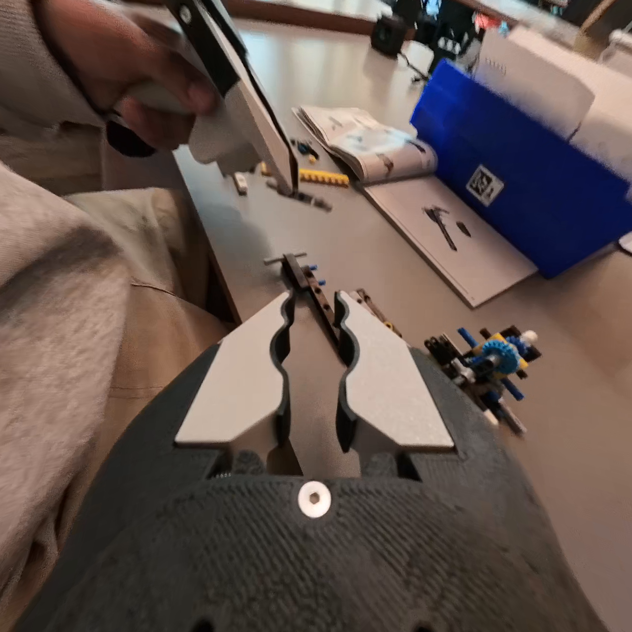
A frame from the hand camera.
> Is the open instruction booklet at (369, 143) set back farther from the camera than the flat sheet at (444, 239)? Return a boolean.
true
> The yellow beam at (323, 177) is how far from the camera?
12.2 inches
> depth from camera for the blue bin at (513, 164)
11.4 inches
